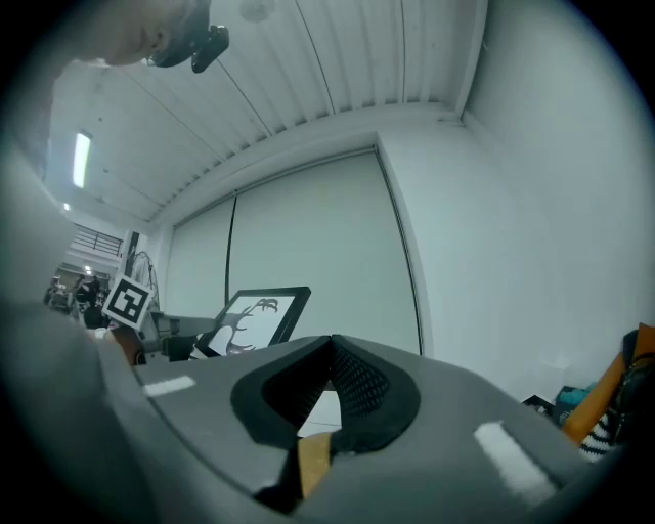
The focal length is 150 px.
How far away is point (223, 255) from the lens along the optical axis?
5.175 ft

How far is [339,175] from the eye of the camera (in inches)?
55.34

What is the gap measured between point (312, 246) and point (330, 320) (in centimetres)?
62.2

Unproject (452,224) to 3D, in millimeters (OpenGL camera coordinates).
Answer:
(825, 230, -853)

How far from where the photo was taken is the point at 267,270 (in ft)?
4.474

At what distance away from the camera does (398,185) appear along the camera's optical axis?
1031 millimetres

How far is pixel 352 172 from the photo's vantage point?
137.5 centimetres

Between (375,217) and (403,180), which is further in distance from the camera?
(375,217)

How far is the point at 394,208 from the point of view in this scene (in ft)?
3.899

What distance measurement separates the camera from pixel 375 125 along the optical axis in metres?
1.195

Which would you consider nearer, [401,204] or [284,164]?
[401,204]

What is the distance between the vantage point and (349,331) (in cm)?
106.9

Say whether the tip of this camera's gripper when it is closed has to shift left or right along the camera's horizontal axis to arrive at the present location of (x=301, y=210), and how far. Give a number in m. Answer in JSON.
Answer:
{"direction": "left", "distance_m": 0.254}

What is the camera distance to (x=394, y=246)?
3.688ft

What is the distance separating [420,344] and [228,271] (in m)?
1.880

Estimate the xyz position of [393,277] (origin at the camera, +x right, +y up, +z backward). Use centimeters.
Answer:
(47.3, -13.7, -107.5)

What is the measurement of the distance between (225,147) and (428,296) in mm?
2478

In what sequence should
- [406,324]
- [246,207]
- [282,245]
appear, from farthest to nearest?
[246,207] → [282,245] → [406,324]

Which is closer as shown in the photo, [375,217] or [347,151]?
[375,217]

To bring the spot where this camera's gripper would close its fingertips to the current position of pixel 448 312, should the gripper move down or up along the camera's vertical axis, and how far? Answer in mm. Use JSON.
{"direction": "down", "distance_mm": 264}

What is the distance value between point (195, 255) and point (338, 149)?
7.389 feet

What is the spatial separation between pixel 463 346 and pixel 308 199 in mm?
1668

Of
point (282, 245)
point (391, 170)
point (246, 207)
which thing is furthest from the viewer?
point (246, 207)

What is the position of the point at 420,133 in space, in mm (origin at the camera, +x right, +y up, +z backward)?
(848, 1168, -1073)

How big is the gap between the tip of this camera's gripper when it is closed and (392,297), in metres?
1.071

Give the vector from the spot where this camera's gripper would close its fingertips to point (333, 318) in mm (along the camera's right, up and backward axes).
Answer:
(40, -397, -1013)

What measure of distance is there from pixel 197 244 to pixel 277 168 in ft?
5.120
